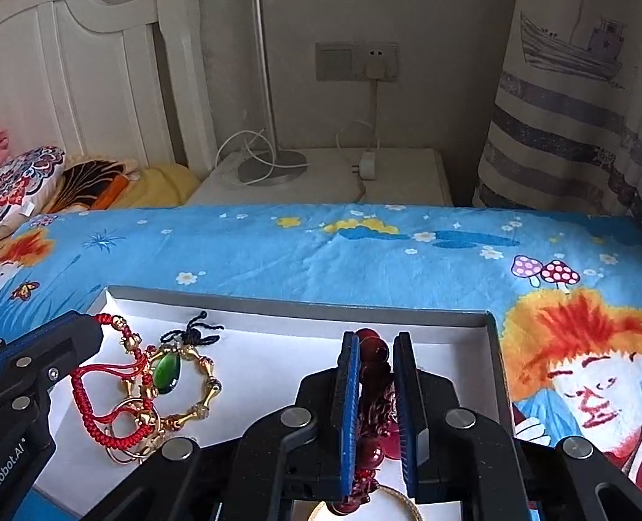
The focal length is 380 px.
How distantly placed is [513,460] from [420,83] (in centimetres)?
81.0

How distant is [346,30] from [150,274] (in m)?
0.642

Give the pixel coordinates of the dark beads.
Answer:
(373,403)

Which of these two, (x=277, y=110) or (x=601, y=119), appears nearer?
(x=601, y=119)

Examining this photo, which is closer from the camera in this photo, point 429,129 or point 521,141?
point 521,141

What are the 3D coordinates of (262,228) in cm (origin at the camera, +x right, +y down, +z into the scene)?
(-5.5, -3.0, 35.6)

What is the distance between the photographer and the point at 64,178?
0.790 metres

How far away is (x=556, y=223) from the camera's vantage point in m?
0.332

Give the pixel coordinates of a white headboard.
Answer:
[62, 50]

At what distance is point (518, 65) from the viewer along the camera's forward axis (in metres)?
0.456

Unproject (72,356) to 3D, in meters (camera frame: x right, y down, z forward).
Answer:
(-0.110, 0.041, 0.135)

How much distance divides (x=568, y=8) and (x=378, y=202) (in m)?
0.447

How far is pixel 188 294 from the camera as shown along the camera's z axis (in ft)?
0.850

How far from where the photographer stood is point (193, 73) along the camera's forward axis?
2.421 ft

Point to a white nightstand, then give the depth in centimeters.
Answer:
(388,182), 70.1 centimeters

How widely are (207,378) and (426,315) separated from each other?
0.469 ft

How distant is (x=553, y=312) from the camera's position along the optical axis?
0.805ft

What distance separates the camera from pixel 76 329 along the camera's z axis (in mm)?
143

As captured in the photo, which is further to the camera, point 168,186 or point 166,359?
point 168,186

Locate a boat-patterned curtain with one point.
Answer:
(615, 32)

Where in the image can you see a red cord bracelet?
[107,409]

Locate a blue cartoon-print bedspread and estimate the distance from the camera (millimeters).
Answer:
(585, 289), 258 millimeters

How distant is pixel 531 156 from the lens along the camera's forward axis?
469 mm
